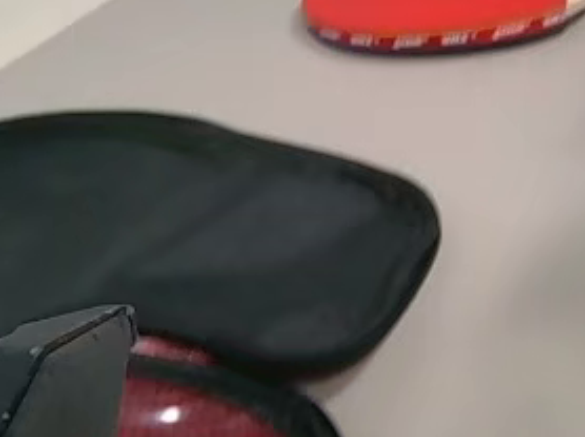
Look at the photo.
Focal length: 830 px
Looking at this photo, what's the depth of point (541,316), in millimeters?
255 mm

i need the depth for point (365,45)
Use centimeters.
45.1 cm

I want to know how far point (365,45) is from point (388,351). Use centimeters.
23.6 cm

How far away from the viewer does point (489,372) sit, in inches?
9.5 in

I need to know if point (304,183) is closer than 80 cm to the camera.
yes

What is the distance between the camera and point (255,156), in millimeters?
364 mm

